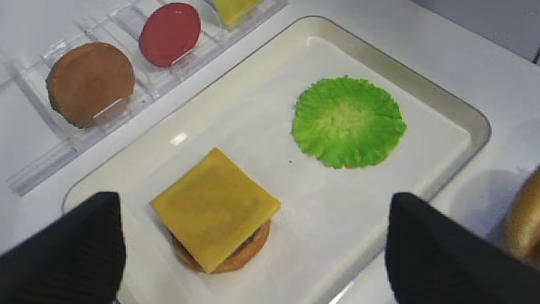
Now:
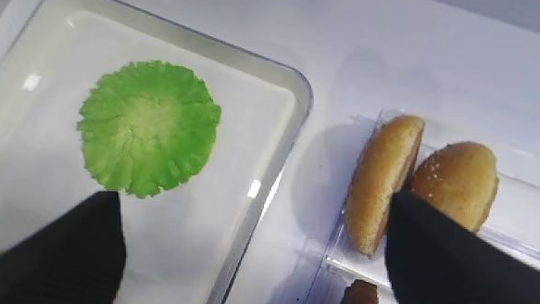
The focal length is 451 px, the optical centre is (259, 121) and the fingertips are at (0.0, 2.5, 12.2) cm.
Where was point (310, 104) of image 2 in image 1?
[487, 140]
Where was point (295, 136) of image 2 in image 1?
[465, 163]
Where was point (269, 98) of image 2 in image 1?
[447, 132]
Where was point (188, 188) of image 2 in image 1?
[364, 173]
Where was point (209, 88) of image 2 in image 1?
[401, 110]
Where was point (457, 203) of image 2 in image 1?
out of view
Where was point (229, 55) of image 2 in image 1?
[424, 89]
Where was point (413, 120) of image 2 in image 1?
out of view
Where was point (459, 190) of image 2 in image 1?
out of view
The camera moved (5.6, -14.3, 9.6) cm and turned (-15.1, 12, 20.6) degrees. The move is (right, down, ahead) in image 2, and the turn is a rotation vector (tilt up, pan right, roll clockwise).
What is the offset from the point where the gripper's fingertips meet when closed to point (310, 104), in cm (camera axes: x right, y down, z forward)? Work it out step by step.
Same point in image 1: (487, 140)
Lens distortion: small
Corrected for the turn = (487, 140) rotated by (15.1, -12, -20.6) degrees = (359, -39)
Disparity in y = -39 - 104 = -143 px
Pixels from centre = -39 - 121 = -160 px
Depth = (focal length * move down - pixels from centre * move ahead) / disparity = (451 * (-14.3) - (-160) * 9.6) / (-143) = (-6449.3 - (-1536)) / (-143) = -4913.3 / (-143) = 34.4 cm
Right of the camera = (x - centre x) * depth / focal length = (310 - 259) * 34.4 / 451 = 3.9 cm
Down from the camera = (y - centre y) * depth / focal length = (104 - 121) * 34.4 / 451 = -1.3 cm
Offset = (right, down, depth) - fingertips = (3.9, -1.3, 34.4) - (0.0, 2.5, 12.2) = (3.9, -3.8, 22.2) cm
Would the fingertips close on that exact spot? no
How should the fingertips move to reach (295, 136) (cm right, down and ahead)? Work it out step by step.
Same point in image 1: (465, 163)
Lens distortion: small
Corrected for the turn = (465, 163) rotated by (15.1, -12, -20.6) degrees = (346, -10)
Disparity in y = -10 - 136 = -146 px
Pixels from centre = -10 - 121 = -131 px
Depth = (focal length * move down - pixels from centre * move ahead) / disparity = (451 * (-14.3) - (-131) * 9.6) / (-146) = (-6449.3 - (-1257.6)) / (-146) = -5191.7 / (-146) = 35.6 cm
Right of the camera = (x - centre x) * depth / focal length = (295 - 259) * 35.6 / 451 = 2.8 cm
Down from the camera = (y - centre y) * depth / focal length = (136 - 121) * 35.6 / 451 = 1.2 cm
Offset = (right, down, depth) - fingertips = (2.8, 1.2, 35.6) - (0.0, 2.5, 12.2) = (2.8, -1.3, 23.4) cm
Would the fingertips close on that exact spot? no
